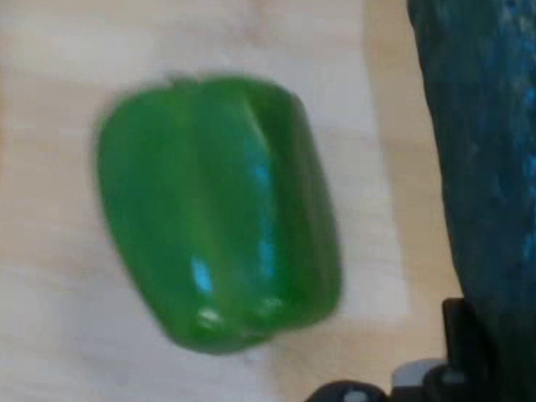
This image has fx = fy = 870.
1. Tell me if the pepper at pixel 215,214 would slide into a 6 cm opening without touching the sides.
no
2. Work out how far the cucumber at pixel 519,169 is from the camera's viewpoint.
Along the camera's viewing axis, the cucumber at pixel 519,169 is 15.8 cm out.
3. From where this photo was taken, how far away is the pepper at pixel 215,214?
From the viewpoint of this photo, the pepper at pixel 215,214 is 25.0 cm away.
